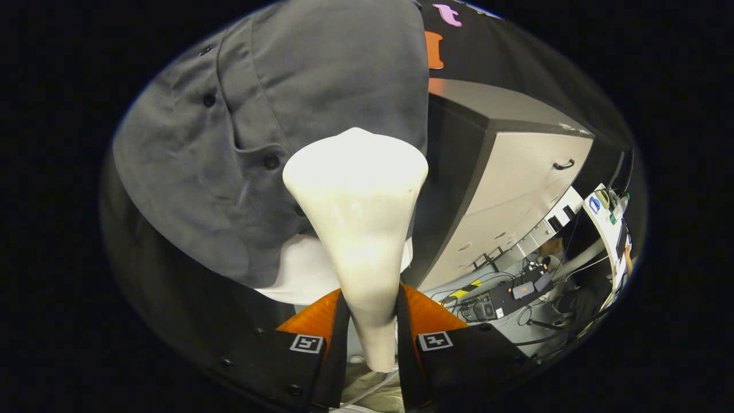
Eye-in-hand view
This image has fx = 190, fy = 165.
The spot at (347, 262) is how far from the camera? A rough figure will do. Answer in a sentence. -> The depth is 5 inches.
Find the distance between the spot at (519, 214) and the spot at (468, 108). A rough figure will do. Tell me briefly. -> Estimated: 14 inches.
Ranking the spot at (288, 203) and the grey shirt at pixel (276, 126) by distance from the camera, which comes out farther? Tell me briefly. -> Looks like the spot at (288, 203).
Are the camera and the cabinet less than 5.7 inches apart? Reply YES or NO. -> NO
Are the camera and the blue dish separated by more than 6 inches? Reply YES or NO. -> This image doesn't seem to have a blue dish in it.
